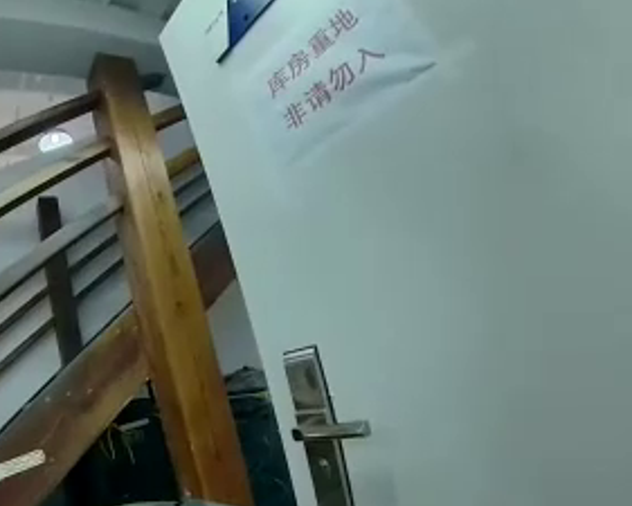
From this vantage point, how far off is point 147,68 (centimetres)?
Approximately 123.5 cm.
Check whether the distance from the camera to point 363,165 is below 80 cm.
Yes
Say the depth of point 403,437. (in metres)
Roughly 0.446 m.
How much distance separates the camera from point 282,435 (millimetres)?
About 565 mm from the camera.
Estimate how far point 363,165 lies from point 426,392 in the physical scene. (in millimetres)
It comes to 313 mm.
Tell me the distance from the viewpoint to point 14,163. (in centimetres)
Depth: 191.1 cm.
